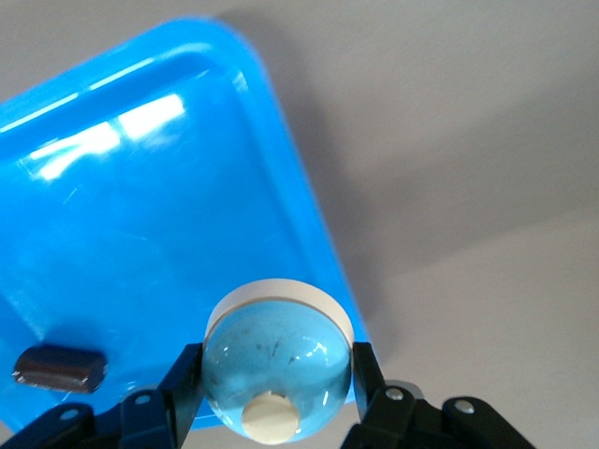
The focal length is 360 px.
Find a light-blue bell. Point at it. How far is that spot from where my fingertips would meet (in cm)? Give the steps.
Where the fingertips would meet: at (277, 357), depth ≈ 16.4 cm
Light-blue bell: at (277, 354), depth ≈ 12.3 cm
Forward = object depth − fingertip depth = 12.3 − 16.4 = -4.1 cm
Right of the fingertips ≈ 0.3 cm
Down from the fingertips ≈ -1.6 cm
Distance = √(forward² + right² + down²) = √((-4.1)² + 0.3² + (-1.6)²) = 4.4 cm
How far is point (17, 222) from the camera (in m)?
0.258
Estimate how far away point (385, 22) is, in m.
0.185
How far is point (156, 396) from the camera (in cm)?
11.4
